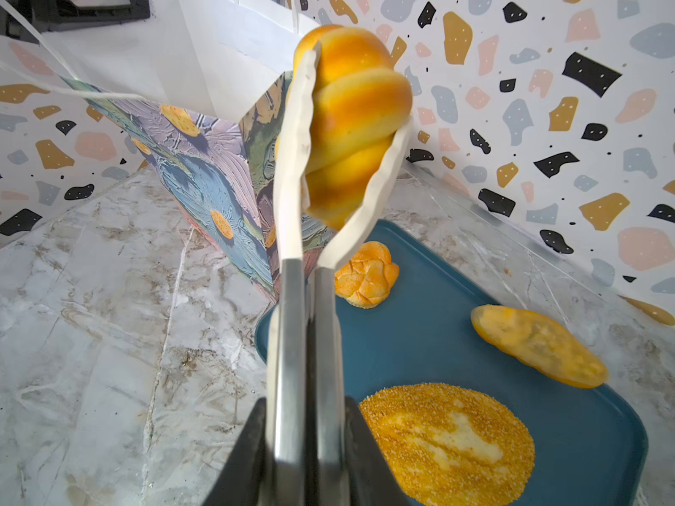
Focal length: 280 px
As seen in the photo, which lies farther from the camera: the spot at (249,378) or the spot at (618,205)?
the spot at (618,205)
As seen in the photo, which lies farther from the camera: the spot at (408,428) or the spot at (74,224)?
the spot at (74,224)
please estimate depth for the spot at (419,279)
~42 centimetres
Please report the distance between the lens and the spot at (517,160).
~45 centimetres
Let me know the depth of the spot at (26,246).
~38 centimetres
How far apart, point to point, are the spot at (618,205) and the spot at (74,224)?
~78 centimetres
